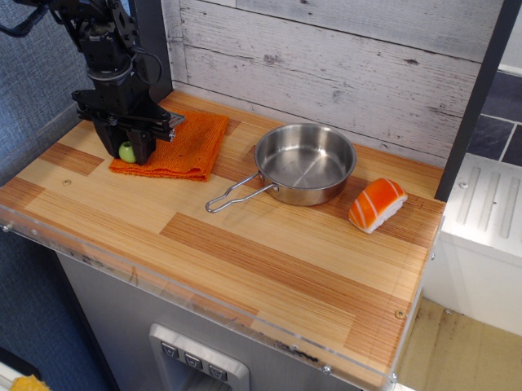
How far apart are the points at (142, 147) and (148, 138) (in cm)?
1.0
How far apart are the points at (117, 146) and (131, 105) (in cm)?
6.8
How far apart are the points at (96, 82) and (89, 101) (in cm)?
5.2
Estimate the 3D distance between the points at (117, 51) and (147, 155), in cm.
11.6
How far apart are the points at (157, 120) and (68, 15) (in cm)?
11.5
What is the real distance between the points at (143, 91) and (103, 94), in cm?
4.1
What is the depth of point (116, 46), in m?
0.41
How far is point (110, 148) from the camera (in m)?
0.50
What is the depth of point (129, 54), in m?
0.42
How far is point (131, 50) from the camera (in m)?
0.42
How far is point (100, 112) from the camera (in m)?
0.48
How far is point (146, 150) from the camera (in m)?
0.48
